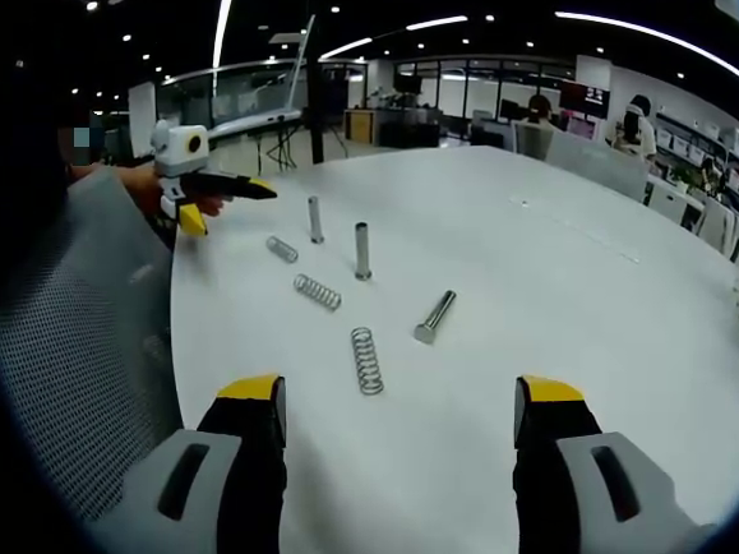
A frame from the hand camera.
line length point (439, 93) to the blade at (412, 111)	Blade not visible
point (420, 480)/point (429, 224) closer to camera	Point (420, 480)
